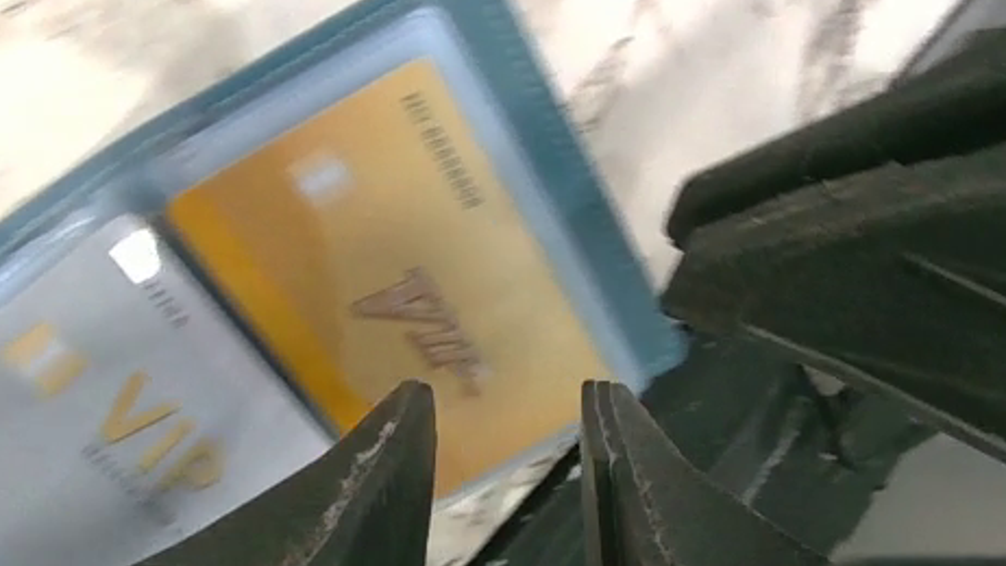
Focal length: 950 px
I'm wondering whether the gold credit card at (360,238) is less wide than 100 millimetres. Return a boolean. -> true
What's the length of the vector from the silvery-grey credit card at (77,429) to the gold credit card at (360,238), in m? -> 0.059
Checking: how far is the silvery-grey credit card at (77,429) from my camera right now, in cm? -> 16.1
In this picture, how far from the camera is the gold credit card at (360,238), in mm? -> 177
